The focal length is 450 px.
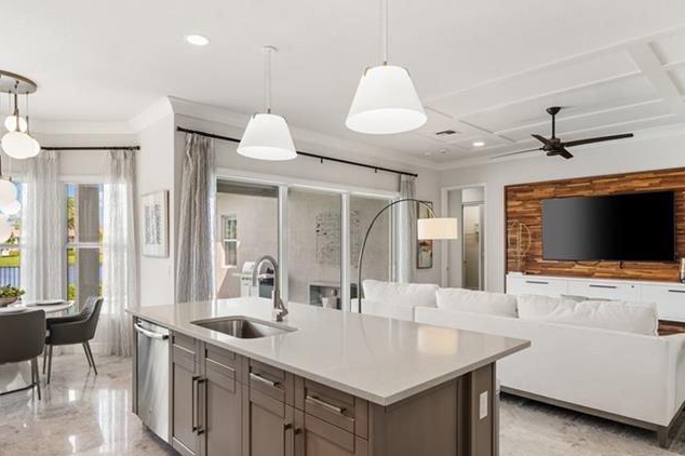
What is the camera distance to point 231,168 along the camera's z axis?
5281mm

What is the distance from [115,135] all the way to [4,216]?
157cm

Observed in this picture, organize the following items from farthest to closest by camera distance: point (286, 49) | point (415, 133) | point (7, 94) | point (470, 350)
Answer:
point (415, 133)
point (7, 94)
point (286, 49)
point (470, 350)

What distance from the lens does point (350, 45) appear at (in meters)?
3.40

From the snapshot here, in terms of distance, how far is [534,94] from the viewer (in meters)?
4.50

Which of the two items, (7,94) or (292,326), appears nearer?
(292,326)

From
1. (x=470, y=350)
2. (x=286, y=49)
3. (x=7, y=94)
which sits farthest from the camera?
(x=7, y=94)

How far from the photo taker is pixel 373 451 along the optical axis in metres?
1.52

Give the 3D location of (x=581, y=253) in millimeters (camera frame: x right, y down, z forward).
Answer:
(3468, 373, 6398)

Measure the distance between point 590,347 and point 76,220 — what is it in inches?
227

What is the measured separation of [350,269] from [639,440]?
432 cm

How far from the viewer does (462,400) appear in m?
1.92

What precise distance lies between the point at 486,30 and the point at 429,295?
7.82 ft

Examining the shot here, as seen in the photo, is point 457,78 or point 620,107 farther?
point 620,107

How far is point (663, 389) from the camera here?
2.88 meters

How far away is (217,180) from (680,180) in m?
5.78

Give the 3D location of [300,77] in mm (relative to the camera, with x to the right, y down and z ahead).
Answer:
(-367, -1351, 4069)

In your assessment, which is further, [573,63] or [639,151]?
[639,151]

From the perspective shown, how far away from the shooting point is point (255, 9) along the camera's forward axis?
9.43 feet

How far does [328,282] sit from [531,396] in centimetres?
351

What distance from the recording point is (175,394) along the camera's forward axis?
9.11ft

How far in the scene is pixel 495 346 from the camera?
2.08 meters

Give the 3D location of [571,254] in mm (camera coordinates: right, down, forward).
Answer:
(3362, 394, 6497)
